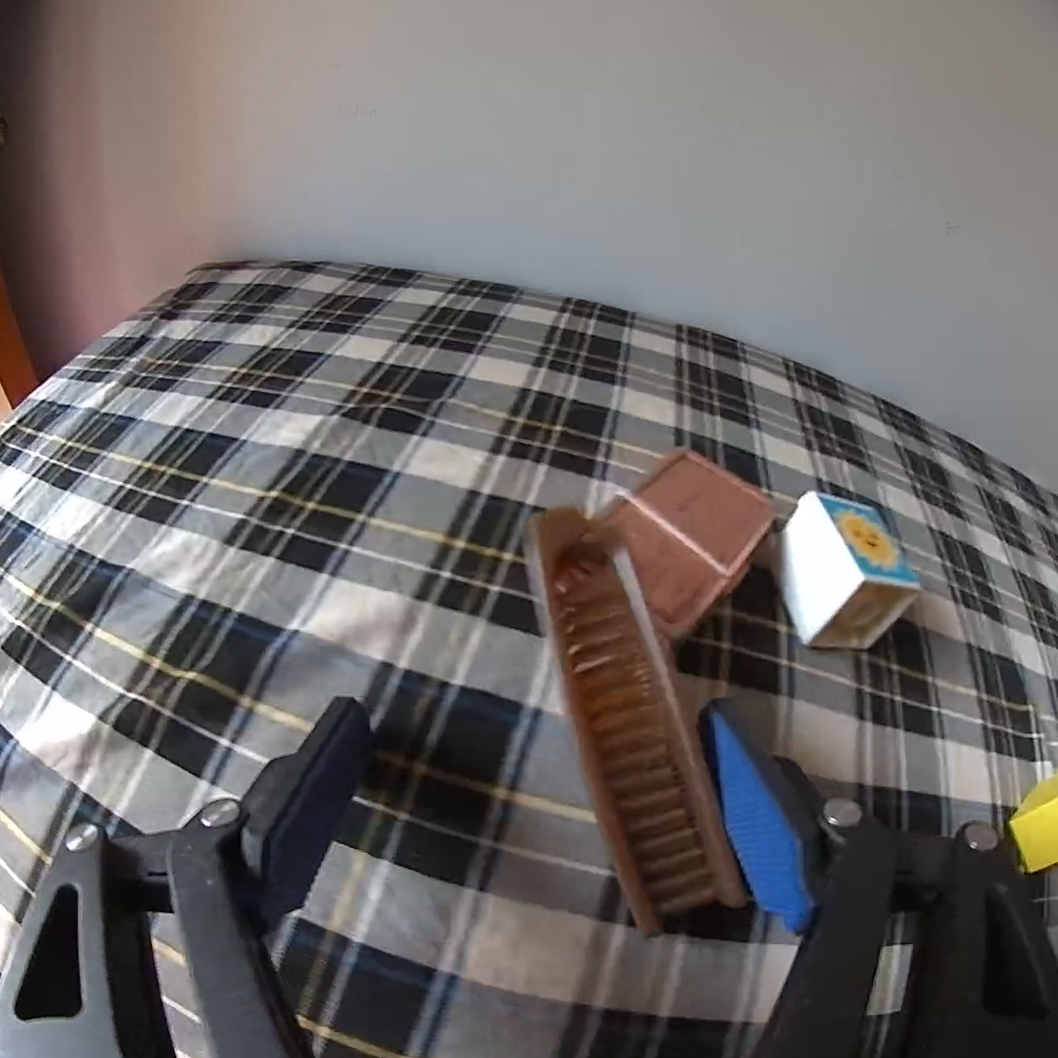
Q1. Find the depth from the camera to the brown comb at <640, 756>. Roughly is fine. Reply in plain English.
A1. Its depth is about 109 millimetres.

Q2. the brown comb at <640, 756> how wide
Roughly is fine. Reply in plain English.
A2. 24 millimetres or so.

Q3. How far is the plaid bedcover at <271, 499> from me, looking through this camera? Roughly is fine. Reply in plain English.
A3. Close to 161 millimetres.

